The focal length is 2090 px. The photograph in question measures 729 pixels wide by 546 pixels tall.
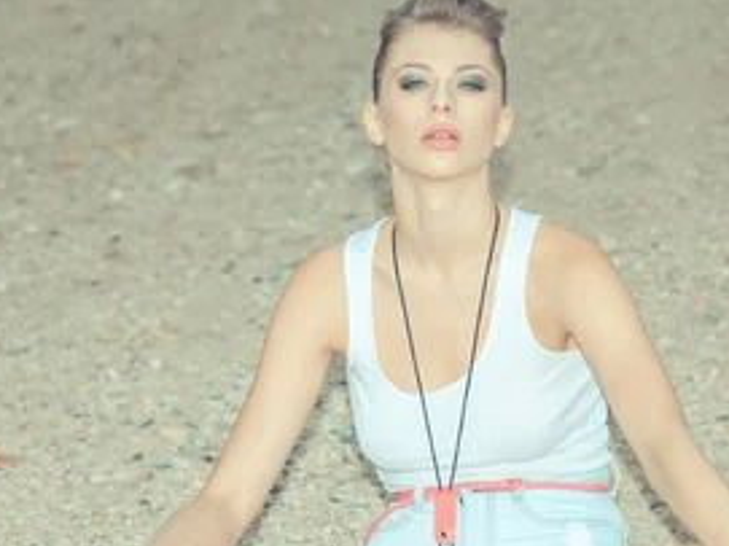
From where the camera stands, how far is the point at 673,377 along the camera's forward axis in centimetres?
542

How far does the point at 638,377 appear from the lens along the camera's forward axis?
151 inches

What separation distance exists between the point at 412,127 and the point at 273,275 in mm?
2152

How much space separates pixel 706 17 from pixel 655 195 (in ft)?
4.28

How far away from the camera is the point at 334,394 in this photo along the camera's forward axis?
554 cm

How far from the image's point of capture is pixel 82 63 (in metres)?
7.48

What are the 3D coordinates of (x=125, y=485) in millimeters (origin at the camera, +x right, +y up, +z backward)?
(-583, -518, -5099)

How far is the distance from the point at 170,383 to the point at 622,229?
145 cm

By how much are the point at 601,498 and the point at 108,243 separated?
2564mm

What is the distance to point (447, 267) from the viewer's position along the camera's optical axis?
13.3 feet

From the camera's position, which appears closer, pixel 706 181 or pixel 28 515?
pixel 28 515

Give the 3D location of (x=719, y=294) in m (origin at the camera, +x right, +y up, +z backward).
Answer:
(0.98, -0.06, -5.75)

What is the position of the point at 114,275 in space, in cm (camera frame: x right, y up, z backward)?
(-73, -1, -613)

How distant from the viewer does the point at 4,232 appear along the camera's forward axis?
21.1 ft

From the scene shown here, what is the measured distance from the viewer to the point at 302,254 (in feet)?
20.2

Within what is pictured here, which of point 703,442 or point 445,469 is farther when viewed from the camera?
point 703,442

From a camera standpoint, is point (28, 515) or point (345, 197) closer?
point (28, 515)

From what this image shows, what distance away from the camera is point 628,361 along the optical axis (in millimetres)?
3847

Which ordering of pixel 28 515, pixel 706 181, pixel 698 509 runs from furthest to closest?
pixel 706 181
pixel 28 515
pixel 698 509

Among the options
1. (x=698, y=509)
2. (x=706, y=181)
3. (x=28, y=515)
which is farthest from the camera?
(x=706, y=181)

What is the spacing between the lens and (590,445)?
411cm

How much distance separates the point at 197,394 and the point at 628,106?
2.05m

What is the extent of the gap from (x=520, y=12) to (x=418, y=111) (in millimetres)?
3678
